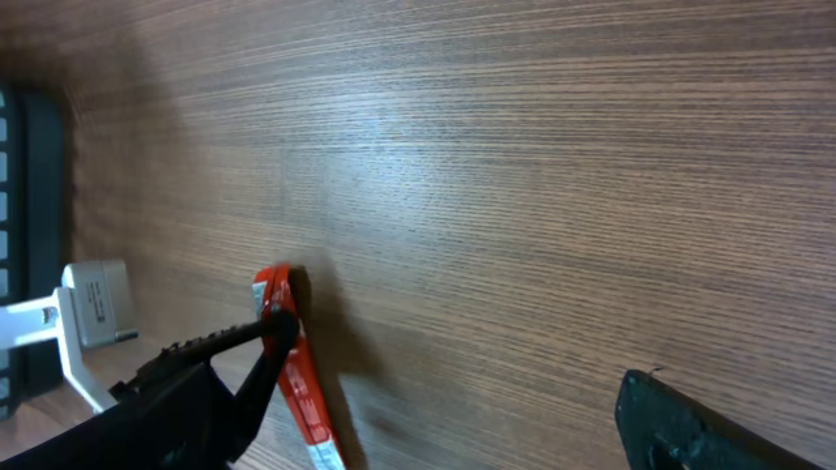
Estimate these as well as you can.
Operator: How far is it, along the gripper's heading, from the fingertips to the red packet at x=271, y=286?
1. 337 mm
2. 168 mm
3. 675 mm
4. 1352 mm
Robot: 2. 168 mm
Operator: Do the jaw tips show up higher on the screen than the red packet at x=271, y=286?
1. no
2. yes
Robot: 1. no
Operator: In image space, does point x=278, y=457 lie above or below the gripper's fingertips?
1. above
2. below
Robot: 2. below
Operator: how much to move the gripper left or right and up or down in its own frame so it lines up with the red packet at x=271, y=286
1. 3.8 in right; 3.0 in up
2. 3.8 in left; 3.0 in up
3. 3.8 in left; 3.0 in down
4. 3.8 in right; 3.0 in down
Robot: 3. 3.8 in left; 3.0 in down
